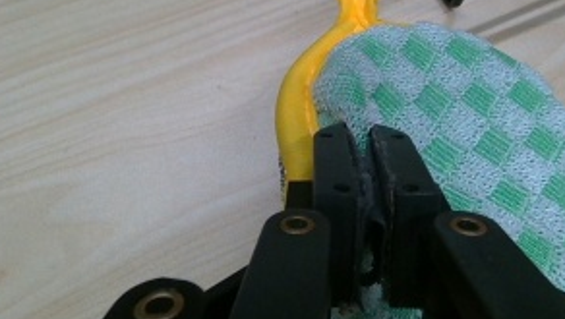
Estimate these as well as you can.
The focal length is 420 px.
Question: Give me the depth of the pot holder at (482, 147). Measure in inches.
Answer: Approximately 5.2 in.

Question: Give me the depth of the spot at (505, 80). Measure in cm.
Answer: Depth: 14.3 cm.

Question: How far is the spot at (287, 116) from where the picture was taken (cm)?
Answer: Estimated at 13.6 cm.

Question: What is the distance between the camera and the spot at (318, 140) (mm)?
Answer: Approximately 105 mm.

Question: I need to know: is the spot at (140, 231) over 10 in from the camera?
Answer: No

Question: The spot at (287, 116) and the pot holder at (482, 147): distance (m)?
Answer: Around 0.065 m, point to point.

